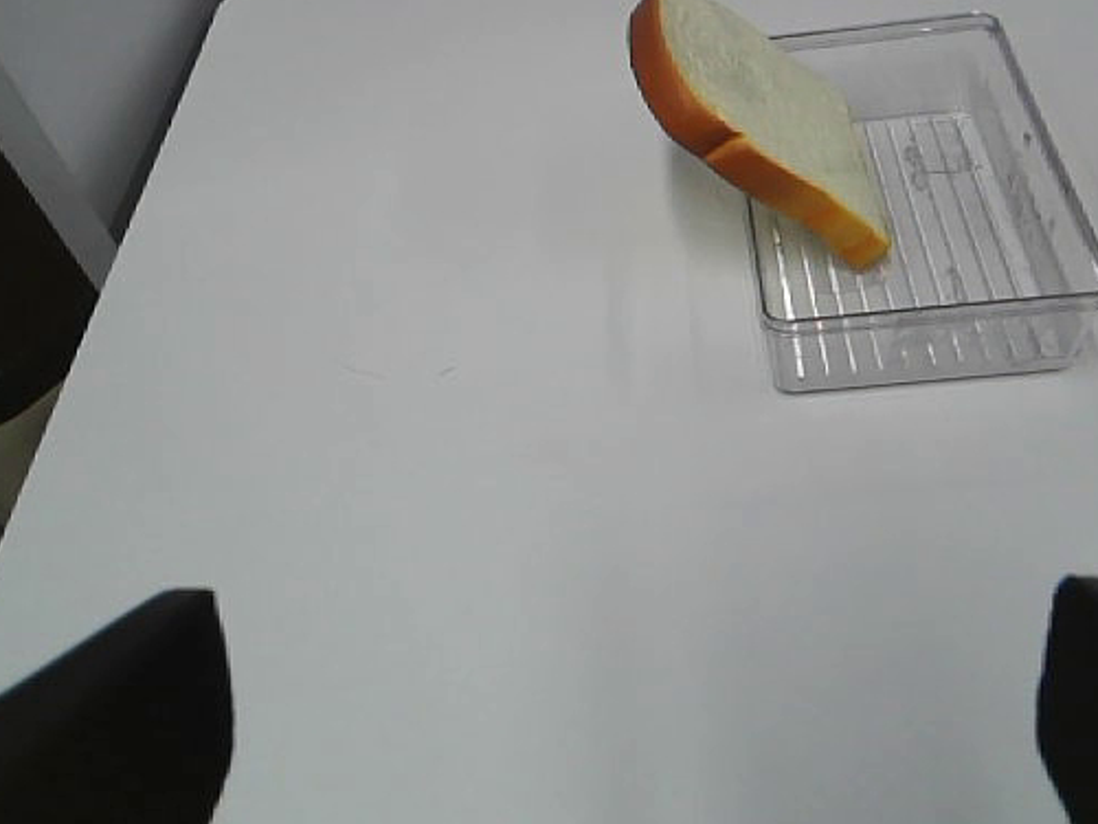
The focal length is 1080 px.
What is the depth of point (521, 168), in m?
0.556
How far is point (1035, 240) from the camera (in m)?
0.484
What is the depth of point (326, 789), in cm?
35.8
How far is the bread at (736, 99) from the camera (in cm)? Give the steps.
Real size ≈ 14.1 cm
Opposite edges: (630, 21), (886, 211)
Size in the image = √((886 − 630)² + (211 − 21)²) = 319 px
Distance = focal length × real size / size in the image = 1080 × 14.1 / 319 = 47.7 cm
